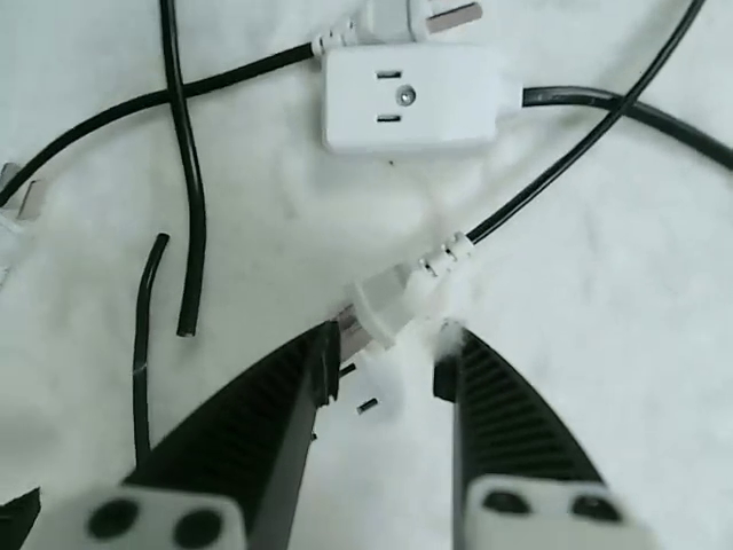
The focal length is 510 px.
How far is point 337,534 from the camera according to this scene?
0.17 m

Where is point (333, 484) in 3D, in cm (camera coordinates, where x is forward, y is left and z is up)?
(17.1, 1.4, -6.9)

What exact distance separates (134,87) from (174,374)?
0.10 metres

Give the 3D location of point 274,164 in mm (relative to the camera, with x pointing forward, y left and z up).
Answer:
(166, 33, 36)

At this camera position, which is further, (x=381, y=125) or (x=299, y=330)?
(x=299, y=330)

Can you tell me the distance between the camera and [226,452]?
0.293 ft

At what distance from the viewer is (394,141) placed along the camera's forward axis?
139 millimetres

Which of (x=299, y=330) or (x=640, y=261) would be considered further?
(x=299, y=330)

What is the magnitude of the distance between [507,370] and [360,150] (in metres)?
0.07

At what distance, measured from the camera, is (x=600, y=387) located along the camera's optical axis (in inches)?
5.99

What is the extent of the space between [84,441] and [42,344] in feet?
0.12

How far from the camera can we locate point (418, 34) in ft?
0.49

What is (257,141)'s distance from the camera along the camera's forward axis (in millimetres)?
166

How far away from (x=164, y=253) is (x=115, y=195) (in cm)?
2.7

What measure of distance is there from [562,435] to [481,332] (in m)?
0.06

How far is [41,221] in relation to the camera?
0.18 meters

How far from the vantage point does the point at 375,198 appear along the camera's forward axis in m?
0.16

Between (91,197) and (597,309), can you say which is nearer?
(597,309)

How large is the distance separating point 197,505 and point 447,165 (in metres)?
0.11

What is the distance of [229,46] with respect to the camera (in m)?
0.17

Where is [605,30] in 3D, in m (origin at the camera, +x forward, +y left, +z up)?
(0.145, -0.064, 0.068)
